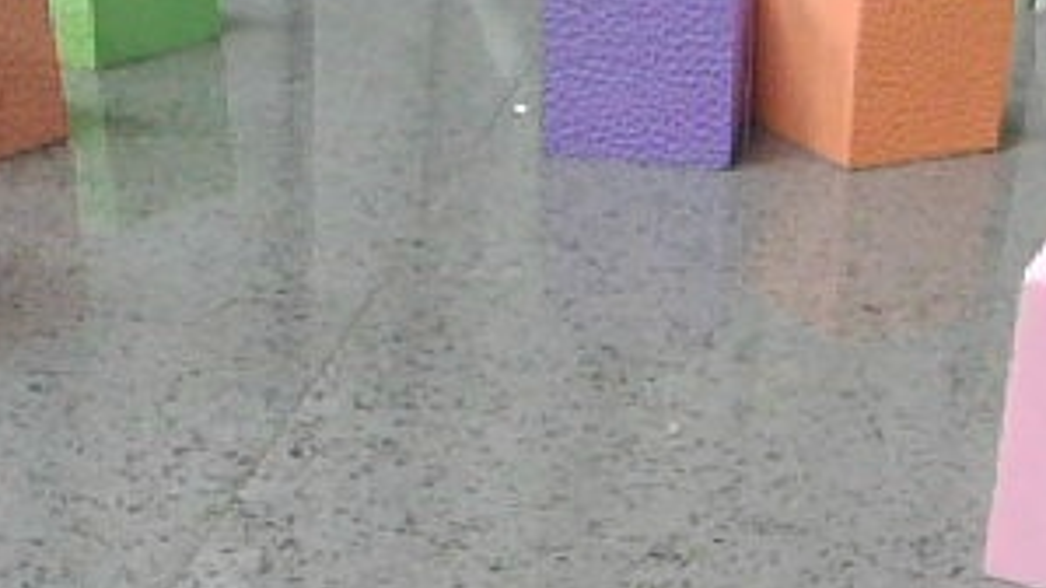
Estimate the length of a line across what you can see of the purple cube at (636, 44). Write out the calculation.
Actual span ≈ 6.3 cm
Endpoints: (544, 41), (750, 49)
Span in pixels = √((750 − 544)² + (49 − 41)²) = 206 px
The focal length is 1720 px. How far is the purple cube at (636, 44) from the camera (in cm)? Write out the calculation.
Depth = focal length × actual span ÷ span in pixels = 1720 × 6.3 ÷ 206 = 52.6 cm
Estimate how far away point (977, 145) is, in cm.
55.5
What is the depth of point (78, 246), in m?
0.45
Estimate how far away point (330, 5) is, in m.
0.70
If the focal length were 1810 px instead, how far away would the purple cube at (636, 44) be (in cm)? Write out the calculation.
Depth = focal length × actual span ÷ span in pixels = 1810 × 6.3 ÷ 206 = 55.4 cm
